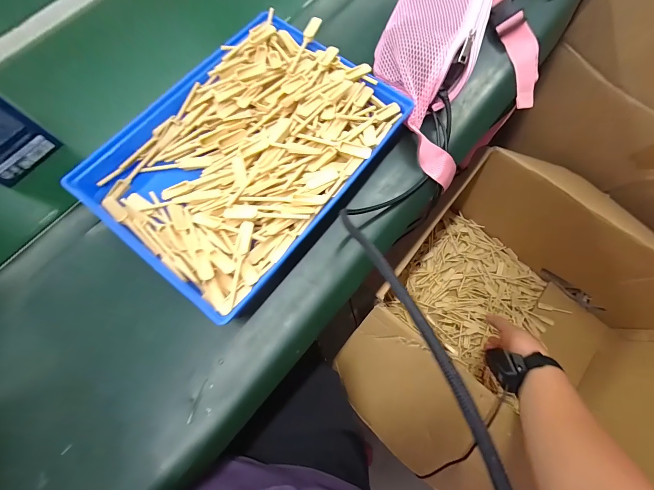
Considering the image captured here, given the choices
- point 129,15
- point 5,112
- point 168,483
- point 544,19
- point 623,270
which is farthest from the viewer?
point 623,270

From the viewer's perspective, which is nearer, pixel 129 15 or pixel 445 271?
pixel 129 15

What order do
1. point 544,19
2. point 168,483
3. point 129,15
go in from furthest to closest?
point 129,15 > point 544,19 > point 168,483

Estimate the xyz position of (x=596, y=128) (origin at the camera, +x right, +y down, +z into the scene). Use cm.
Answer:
(56.0, -24.2, 61.6)

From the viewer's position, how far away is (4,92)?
360 millimetres

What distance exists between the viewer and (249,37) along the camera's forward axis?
358mm

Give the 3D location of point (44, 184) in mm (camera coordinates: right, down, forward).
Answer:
(-368, -80, 375)

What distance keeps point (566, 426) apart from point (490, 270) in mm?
467

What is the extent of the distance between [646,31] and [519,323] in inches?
23.43

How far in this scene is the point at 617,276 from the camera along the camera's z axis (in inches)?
24.83

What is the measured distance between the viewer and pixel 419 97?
34.7cm

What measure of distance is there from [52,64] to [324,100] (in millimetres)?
426

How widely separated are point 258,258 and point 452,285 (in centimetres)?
59.1

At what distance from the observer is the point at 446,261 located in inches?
29.55

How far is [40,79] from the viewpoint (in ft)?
1.34

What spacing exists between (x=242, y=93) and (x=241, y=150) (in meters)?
0.07

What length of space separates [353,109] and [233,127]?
0.468 feet

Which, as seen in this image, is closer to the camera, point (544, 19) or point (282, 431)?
point (282, 431)

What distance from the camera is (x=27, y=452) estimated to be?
0.894 ft

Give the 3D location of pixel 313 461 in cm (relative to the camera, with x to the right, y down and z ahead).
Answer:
(-1.9, 28.5, 38.7)

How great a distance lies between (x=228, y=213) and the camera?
310 mm

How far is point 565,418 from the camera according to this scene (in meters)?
0.34

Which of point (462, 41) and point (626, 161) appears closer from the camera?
point (462, 41)
